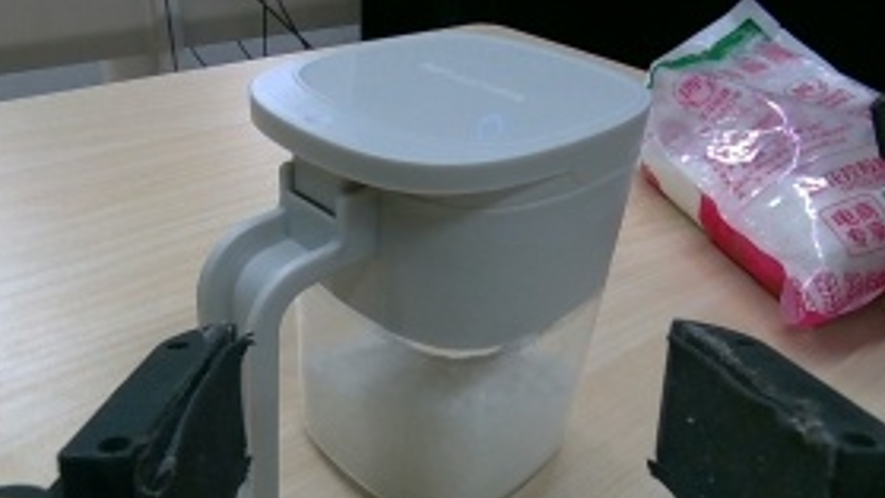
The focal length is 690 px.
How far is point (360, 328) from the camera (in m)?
0.167
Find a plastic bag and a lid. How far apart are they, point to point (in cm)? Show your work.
Plastic bag: at (762, 157), depth ≈ 30.8 cm
Lid: at (452, 109), depth ≈ 14.6 cm
Offset in the image plane ≈ 15.4 cm
Depth offset = 30.8 − 14.6 = 16.2 cm
Distance = √(offset in the image plane² + depth offset²) = √(15.4² + 16.2²) = 22.4 cm
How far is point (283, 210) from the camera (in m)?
0.152
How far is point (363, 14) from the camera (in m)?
1.470
